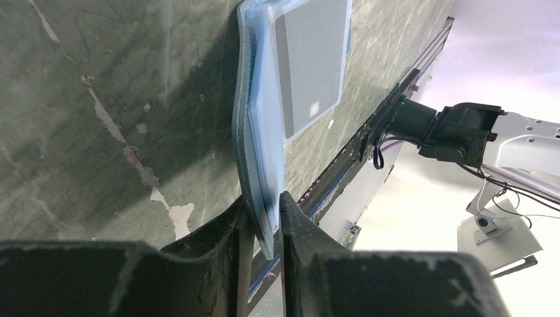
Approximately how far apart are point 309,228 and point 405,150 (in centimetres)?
104.2

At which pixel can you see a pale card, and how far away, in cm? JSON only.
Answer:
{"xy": [310, 66], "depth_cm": 16.8}

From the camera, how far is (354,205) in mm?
686

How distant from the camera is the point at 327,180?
372mm

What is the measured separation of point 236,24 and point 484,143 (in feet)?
1.272

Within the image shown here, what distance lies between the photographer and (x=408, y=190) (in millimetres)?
1025

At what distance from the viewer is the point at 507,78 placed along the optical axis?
0.589 meters

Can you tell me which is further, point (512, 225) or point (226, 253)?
point (512, 225)

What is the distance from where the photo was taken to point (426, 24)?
1.371 feet

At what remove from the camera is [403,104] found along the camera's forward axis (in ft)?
1.473

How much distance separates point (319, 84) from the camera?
186 millimetres

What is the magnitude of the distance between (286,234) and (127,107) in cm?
7.4

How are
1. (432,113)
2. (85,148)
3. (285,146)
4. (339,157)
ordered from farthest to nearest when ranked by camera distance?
1. (432,113)
2. (339,157)
3. (285,146)
4. (85,148)

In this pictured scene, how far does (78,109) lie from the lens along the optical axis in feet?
0.300

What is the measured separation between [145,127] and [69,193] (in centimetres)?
3.6

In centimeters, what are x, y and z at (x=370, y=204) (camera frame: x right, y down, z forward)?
(33.4, 16.1, 103.9)

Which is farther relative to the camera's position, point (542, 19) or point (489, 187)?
point (489, 187)

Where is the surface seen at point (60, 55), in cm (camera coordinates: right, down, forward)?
(-6.3, -3.0, 8.1)
